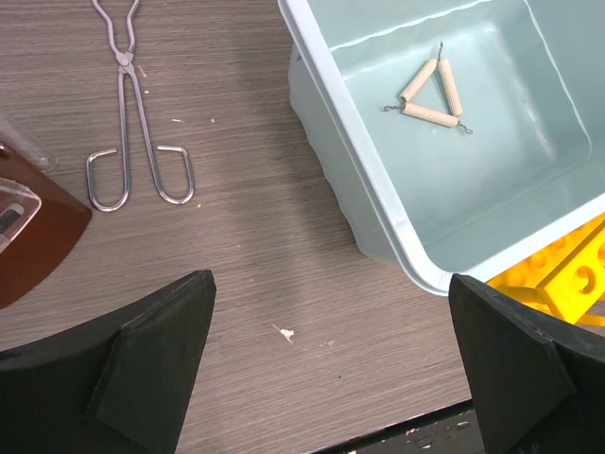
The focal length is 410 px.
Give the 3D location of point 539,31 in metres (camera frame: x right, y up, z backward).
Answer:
(0.229, 0.189, -0.372)

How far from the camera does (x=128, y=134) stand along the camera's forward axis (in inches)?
13.22

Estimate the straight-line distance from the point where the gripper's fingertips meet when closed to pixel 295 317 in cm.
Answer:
20.5

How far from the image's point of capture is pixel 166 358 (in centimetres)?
11.0

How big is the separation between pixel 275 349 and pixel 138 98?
232 mm

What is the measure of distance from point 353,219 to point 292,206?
2.19 inches

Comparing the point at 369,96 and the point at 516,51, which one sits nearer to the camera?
the point at 369,96

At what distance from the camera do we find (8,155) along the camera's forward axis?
29.1 centimetres

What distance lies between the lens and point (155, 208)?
0.334m

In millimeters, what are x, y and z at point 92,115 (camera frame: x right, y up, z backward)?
(-164, 87, -333)

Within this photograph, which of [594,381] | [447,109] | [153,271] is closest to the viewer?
[594,381]

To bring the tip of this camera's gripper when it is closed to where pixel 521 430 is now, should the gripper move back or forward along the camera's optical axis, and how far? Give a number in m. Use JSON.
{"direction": "back", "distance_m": 0.062}

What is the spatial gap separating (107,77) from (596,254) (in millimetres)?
414

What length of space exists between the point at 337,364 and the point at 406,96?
0.816ft

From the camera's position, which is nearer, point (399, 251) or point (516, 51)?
point (399, 251)

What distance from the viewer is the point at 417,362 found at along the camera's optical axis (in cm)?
36.0

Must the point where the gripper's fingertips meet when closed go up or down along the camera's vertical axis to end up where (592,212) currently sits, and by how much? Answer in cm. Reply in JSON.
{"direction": "up", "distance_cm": 2.8}

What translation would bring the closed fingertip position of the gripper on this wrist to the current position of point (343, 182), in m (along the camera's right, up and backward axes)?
(0.021, 0.052, -0.155)

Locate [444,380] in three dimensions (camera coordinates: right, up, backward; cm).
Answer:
(13.1, -14.1, -36.3)

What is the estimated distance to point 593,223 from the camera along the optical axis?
0.328 m

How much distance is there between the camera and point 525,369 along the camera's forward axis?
0.085 meters

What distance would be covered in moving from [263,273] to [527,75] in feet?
1.090

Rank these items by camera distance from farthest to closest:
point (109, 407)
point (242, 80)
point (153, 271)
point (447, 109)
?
1. point (447, 109)
2. point (242, 80)
3. point (153, 271)
4. point (109, 407)

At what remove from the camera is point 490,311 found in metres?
0.104

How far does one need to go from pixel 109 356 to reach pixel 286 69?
0.329 meters

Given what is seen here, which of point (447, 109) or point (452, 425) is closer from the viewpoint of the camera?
point (452, 425)

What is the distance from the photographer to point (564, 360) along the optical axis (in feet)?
0.230
